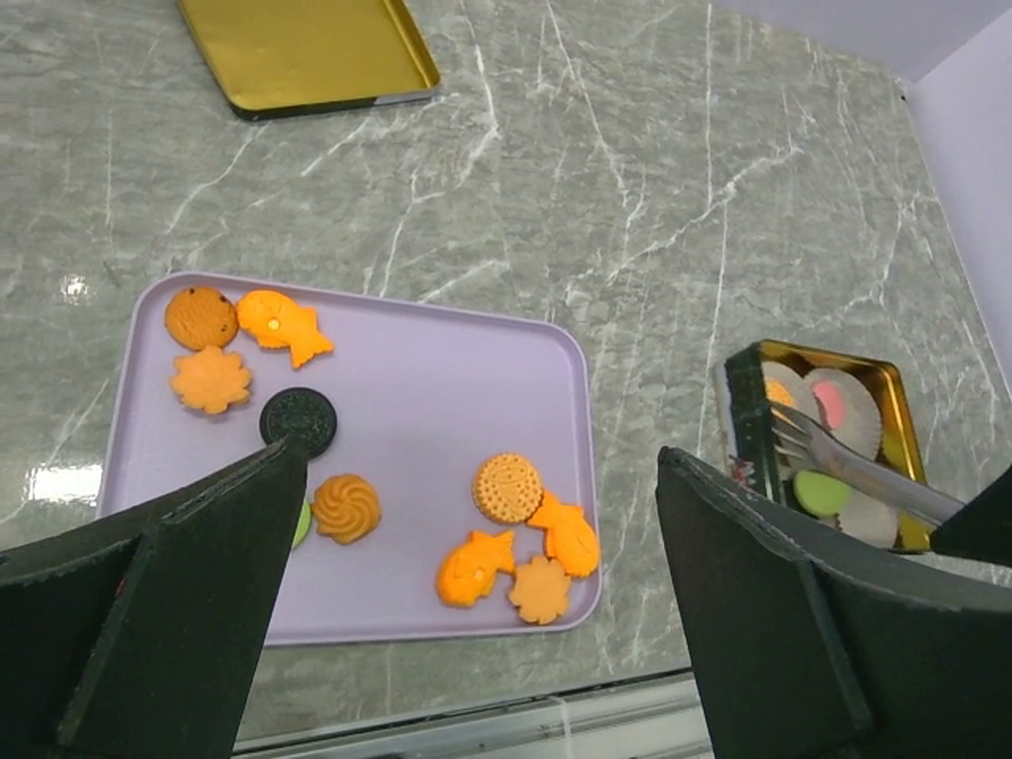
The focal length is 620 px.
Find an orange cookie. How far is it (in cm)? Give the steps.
Position in the image: (201, 320)
Endpoints: (176, 294), (225, 343)
Size in the image = sqrt((225 - 176)**2 + (343 - 294)**2) = 69 px
Physical size ~ 4.3 cm
Depth = focal length * physical size / size in the image = 620 * 4.3 / 69 = 38.6 cm
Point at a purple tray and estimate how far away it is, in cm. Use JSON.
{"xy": [434, 388], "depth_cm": 43.4}
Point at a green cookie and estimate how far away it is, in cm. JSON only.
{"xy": [824, 497], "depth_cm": 50.9}
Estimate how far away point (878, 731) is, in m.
0.065
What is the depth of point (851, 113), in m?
0.782
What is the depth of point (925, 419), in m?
0.641
